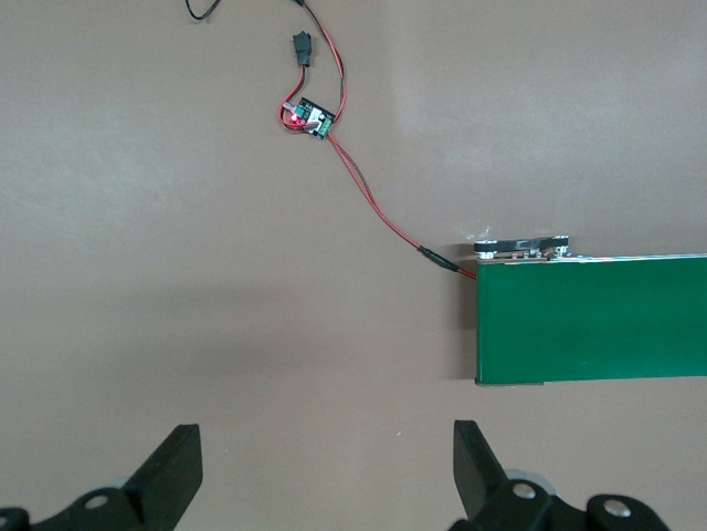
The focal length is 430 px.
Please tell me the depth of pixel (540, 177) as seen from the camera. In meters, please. 0.554 m.
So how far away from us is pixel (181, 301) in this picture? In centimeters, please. 59.3 cm.
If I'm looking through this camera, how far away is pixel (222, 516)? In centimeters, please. 63.9 cm.
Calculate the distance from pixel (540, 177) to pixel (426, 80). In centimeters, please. 19.3 cm.
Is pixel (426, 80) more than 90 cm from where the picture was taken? No.
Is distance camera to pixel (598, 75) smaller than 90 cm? Yes.
